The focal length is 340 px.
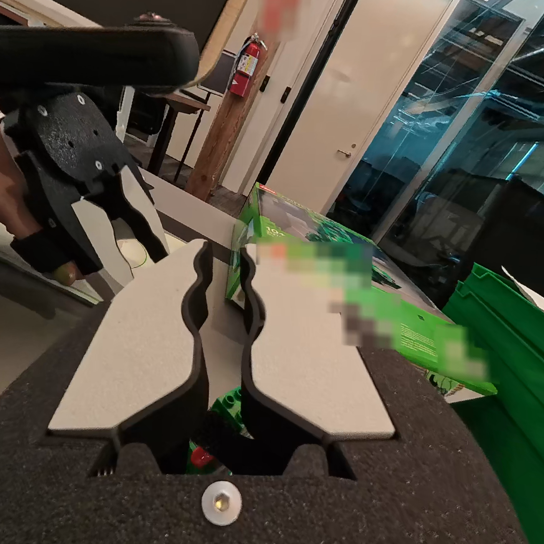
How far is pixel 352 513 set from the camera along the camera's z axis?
5.1cm

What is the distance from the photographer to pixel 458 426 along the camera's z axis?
7.0 cm

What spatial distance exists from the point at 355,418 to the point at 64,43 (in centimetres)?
19.3

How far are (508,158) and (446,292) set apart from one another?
4598 mm

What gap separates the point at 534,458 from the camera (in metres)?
0.270

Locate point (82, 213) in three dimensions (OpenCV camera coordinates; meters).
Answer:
(-0.111, -0.034, 0.179)

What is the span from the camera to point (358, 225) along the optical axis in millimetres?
3981

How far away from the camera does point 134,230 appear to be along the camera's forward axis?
0.250m

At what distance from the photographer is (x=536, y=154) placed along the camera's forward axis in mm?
4763

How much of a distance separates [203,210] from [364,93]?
3502 millimetres

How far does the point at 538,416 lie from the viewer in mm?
280

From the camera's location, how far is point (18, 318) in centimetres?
18.5

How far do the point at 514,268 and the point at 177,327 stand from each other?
3.973 feet

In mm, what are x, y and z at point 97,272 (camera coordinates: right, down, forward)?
(-106, -1, 186)

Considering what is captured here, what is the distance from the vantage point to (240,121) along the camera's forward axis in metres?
2.399

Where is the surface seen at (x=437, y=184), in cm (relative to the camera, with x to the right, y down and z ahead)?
(170.7, -94.9, 391.5)
